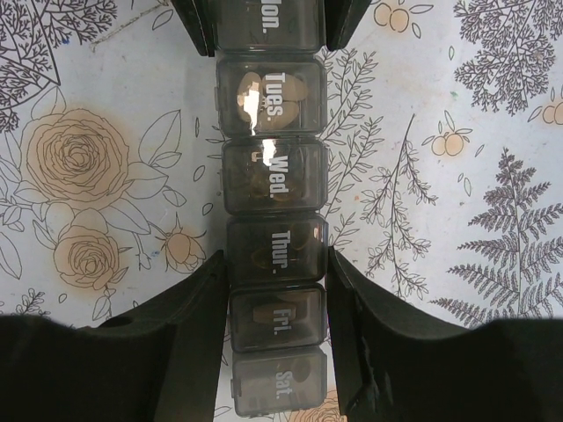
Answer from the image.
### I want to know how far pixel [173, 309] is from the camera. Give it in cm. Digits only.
8.5

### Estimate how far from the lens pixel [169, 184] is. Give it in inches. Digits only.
5.7

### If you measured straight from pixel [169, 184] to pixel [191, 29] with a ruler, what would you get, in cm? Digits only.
6.2

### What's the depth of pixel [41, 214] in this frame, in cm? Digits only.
13.8

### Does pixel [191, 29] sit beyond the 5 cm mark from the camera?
yes

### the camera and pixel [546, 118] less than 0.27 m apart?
yes

